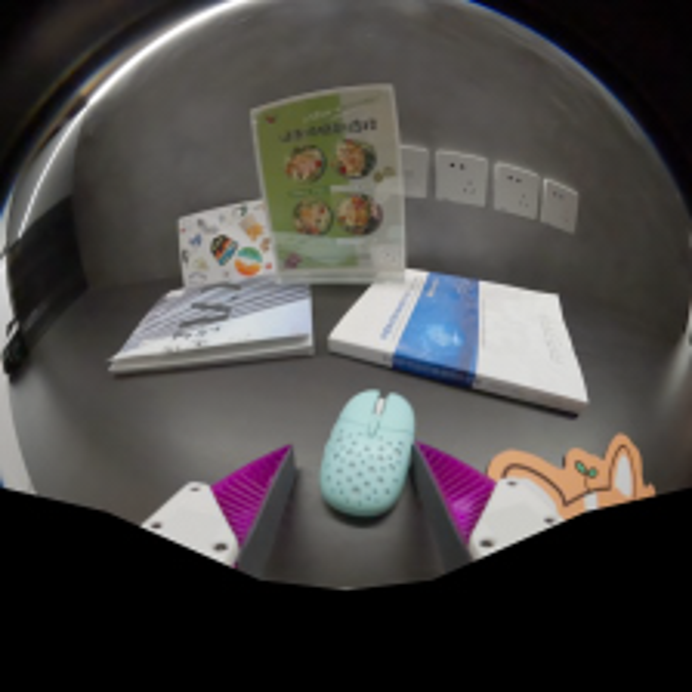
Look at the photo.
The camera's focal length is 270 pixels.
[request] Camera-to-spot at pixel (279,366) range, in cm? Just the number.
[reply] 28.9
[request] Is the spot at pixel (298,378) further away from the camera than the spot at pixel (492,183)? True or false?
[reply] False.
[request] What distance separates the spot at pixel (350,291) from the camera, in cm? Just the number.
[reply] 42.6
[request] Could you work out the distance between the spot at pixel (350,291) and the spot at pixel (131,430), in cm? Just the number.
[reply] 36.8
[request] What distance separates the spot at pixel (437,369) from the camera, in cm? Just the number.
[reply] 25.2
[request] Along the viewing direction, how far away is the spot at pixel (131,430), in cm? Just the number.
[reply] 20.6
